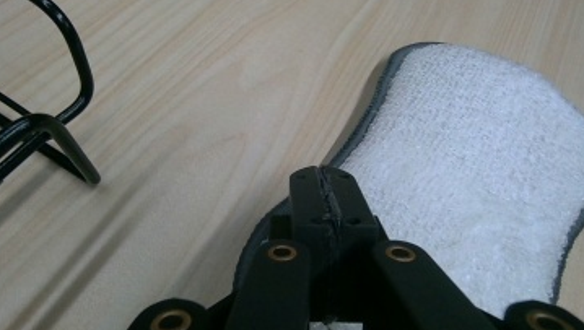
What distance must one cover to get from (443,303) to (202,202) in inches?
3.50

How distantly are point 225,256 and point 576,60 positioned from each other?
0.688ft

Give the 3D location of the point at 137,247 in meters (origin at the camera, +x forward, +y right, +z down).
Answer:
(0.114, -0.051, 0.027)

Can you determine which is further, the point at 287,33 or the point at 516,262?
the point at 287,33

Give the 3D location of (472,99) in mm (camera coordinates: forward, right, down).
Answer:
(148, 75, -27)

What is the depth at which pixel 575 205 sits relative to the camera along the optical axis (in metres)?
0.134

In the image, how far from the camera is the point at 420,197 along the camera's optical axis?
0.416ft

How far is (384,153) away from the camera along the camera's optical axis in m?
0.133

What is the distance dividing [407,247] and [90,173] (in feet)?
0.319

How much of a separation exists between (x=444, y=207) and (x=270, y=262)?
0.275 ft

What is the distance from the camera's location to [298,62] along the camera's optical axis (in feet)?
0.526

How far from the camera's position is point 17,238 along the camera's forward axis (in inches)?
4.32

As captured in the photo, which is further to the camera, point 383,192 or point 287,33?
point 287,33

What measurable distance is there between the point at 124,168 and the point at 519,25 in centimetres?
21.6

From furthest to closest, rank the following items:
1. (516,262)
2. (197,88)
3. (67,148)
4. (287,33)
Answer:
(287,33), (197,88), (516,262), (67,148)

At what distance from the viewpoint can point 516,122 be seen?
14.6cm

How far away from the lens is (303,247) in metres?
0.071

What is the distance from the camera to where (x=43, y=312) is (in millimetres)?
102

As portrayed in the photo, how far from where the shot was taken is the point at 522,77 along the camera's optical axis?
158 millimetres

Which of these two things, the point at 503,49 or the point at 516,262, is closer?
the point at 516,262

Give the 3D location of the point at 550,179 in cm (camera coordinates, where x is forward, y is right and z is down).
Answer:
(13.7, 10.0, 0.6)

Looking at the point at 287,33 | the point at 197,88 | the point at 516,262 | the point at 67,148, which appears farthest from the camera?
the point at 287,33

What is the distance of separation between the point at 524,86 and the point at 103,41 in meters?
0.183
